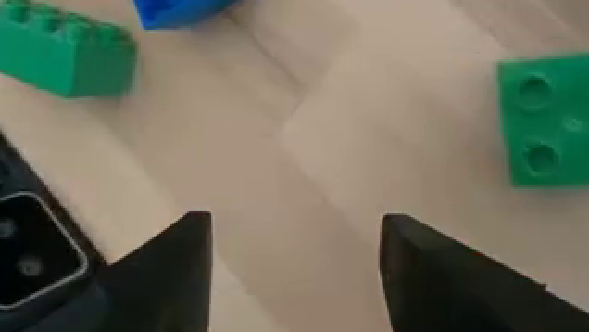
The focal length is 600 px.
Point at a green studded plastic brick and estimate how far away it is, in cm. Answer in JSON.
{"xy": [52, 49], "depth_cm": 19.8}
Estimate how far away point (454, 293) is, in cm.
7.7
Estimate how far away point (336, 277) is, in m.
0.197
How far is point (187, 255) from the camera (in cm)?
8.3
